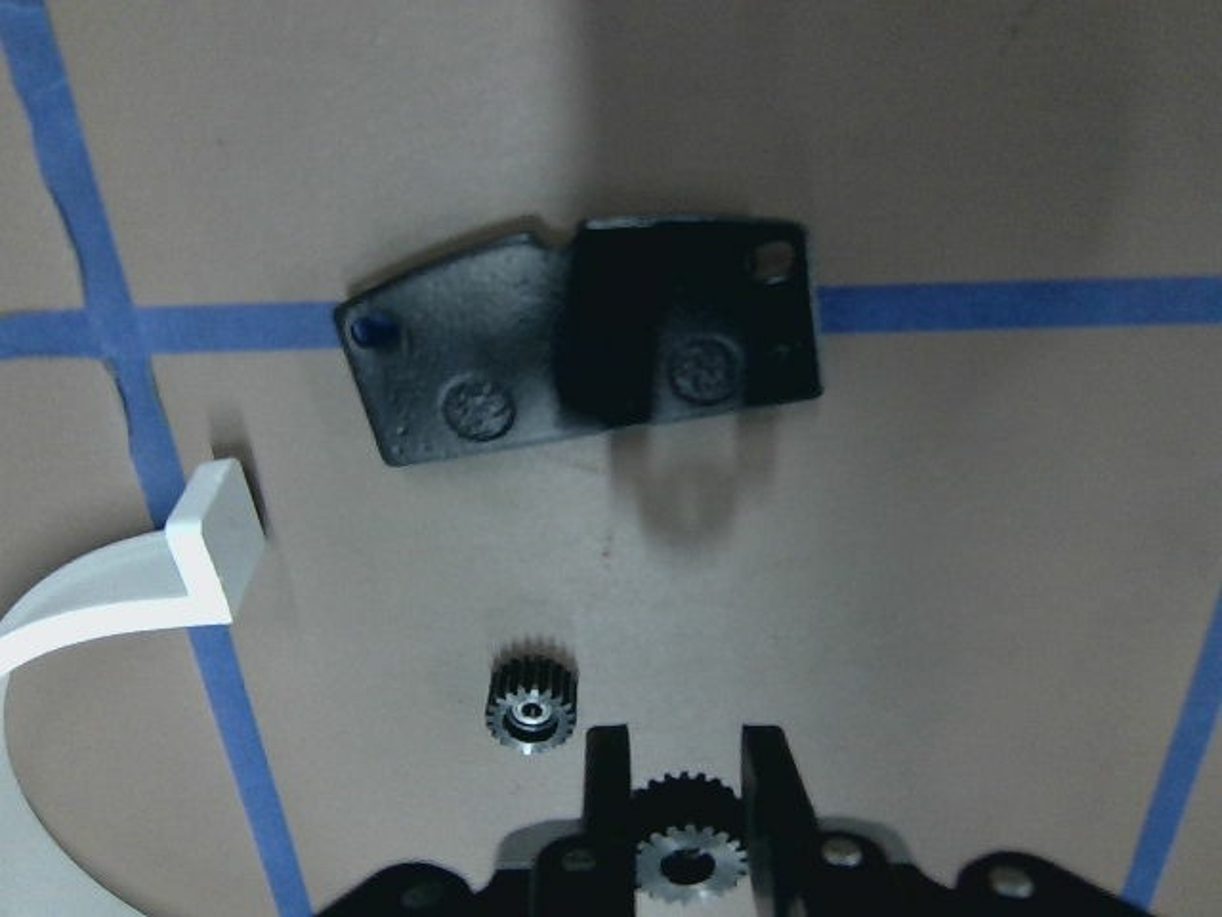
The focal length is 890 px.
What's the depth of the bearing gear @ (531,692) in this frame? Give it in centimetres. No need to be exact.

Approx. 20 cm

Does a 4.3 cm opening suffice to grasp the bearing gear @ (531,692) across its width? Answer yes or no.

Yes

